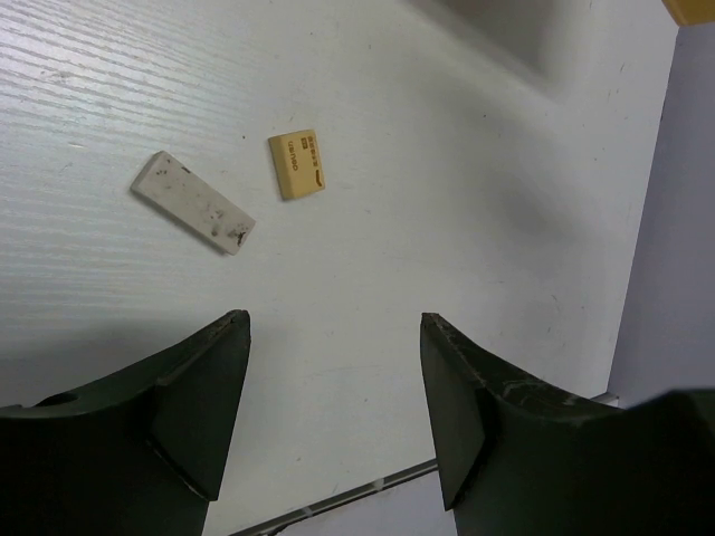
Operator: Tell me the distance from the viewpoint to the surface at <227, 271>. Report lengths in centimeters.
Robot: Its depth is about 22.2 centimeters.
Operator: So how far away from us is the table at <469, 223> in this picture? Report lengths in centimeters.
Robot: 35.0 centimeters, roughly.
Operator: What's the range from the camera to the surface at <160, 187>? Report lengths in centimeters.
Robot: The surface at <160, 187> sits about 18.5 centimeters away.
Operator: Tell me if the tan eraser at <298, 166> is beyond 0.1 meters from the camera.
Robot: yep
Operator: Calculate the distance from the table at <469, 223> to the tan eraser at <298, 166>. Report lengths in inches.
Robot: Roughly 6.9 inches.
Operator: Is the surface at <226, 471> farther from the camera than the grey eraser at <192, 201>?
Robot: yep
